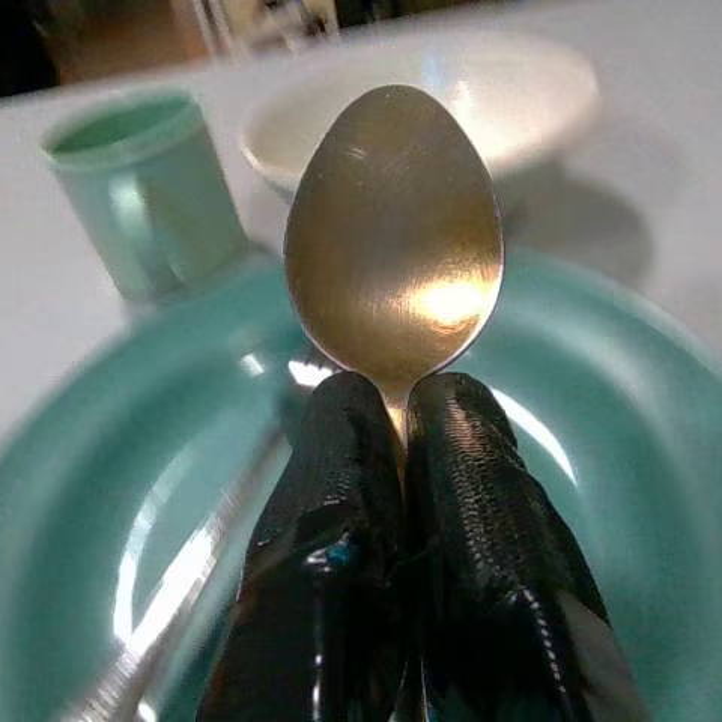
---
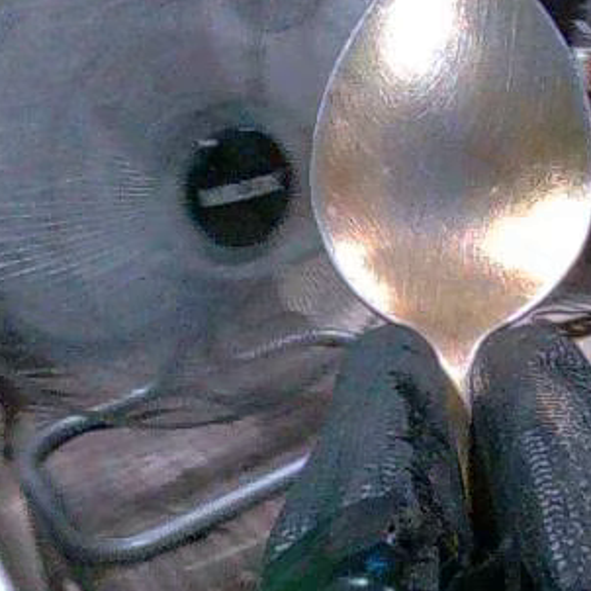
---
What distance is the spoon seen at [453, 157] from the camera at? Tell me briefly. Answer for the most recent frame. I'd estimate 116 mm.
